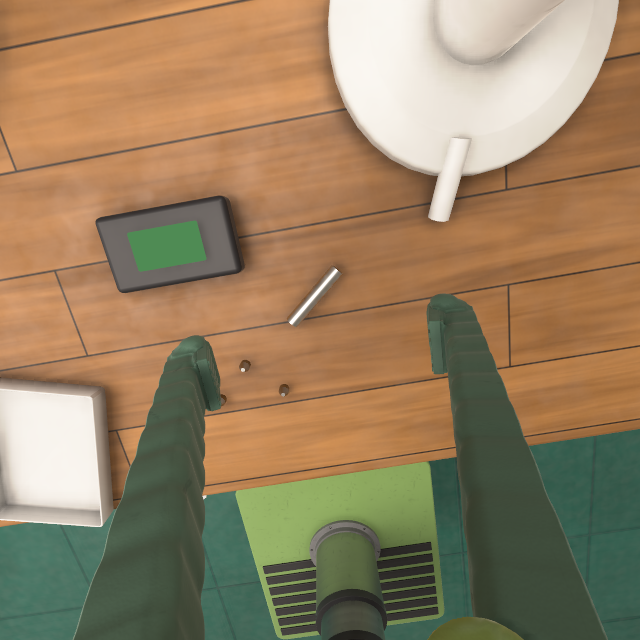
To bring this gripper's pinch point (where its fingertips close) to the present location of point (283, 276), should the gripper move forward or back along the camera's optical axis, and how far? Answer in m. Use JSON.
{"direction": "forward", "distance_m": 0.257}

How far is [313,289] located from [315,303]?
0.02m

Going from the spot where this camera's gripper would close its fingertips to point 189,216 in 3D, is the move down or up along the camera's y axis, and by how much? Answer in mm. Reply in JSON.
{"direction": "up", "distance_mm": 145}

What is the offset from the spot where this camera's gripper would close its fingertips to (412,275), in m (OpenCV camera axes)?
(0.131, -0.079, 0.259)

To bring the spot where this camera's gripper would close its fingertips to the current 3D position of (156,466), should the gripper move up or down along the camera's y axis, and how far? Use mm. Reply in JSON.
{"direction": "down", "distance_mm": 30}

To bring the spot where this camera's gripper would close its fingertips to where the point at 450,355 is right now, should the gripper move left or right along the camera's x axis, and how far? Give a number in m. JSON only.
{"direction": "right", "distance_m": 0.058}

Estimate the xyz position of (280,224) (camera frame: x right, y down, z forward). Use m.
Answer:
(-0.054, -0.130, 0.470)

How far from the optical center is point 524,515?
0.07m

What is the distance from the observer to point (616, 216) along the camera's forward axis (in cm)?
47.3

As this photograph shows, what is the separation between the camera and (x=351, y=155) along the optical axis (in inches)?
17.62

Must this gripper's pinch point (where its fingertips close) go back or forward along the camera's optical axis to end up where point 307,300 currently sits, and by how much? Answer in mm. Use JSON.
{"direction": "forward", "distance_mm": 248}

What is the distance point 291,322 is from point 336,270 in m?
0.10

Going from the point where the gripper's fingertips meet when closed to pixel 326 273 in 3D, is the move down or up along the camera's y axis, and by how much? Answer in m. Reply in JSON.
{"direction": "up", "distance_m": 0.079}

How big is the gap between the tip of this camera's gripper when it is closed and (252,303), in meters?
0.29

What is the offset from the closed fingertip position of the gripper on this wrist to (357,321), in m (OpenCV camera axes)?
(0.055, -0.013, 0.276)

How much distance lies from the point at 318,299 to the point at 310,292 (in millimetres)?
15

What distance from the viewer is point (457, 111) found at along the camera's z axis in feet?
1.28

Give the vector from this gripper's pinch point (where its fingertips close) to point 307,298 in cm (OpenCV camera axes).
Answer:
(-1.8, -4.5, 24.8)

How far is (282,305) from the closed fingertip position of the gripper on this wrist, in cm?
27.6

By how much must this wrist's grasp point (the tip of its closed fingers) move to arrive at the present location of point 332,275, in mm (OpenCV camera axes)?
(17, -76, 238)
